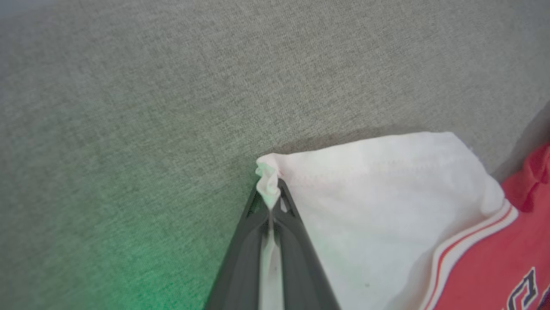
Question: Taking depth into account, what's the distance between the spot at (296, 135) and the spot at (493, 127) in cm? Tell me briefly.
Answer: 15.9 centimeters

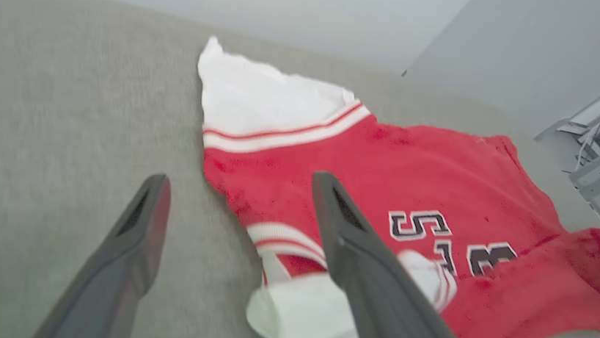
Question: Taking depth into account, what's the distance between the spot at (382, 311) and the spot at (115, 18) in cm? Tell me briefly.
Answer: 32.8 centimeters

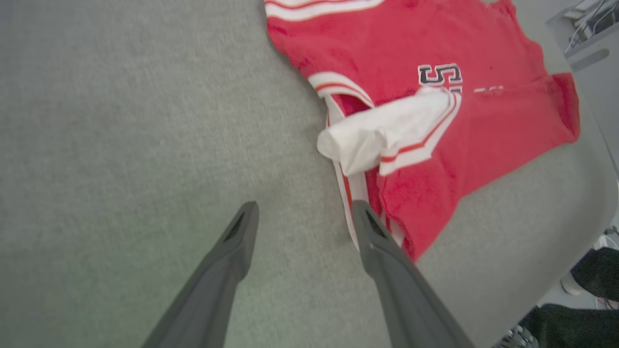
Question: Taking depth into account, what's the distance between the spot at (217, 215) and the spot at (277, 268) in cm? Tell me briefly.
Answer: 5.7 centimeters

